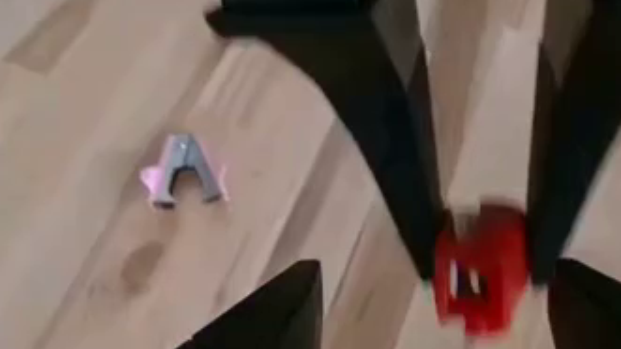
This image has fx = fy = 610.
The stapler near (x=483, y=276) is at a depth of 11.5 centimeters.
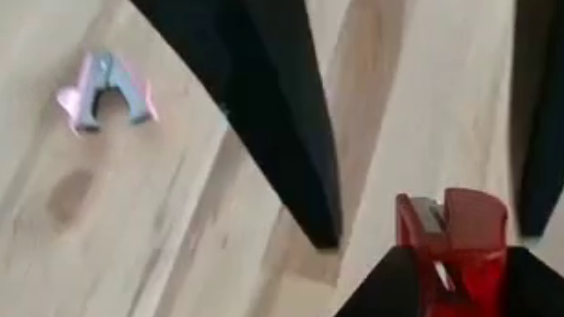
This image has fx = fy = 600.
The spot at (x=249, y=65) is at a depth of 9.2 centimeters.
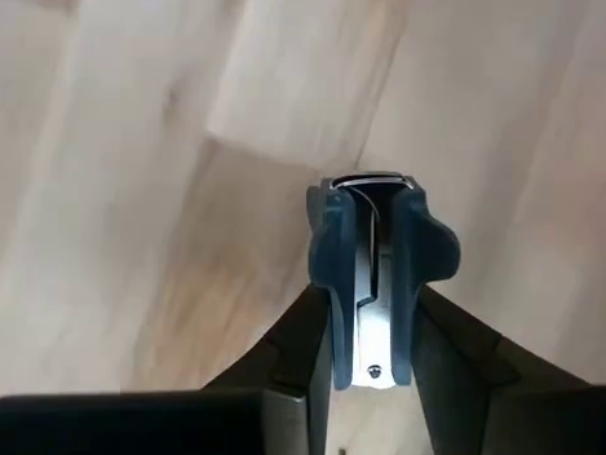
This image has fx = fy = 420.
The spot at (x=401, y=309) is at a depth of 9.1 centimeters.
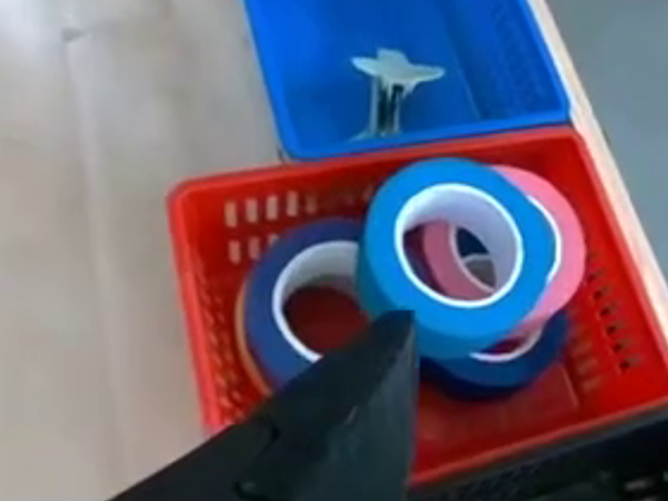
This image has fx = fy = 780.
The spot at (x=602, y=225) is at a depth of 27.5 centimeters.
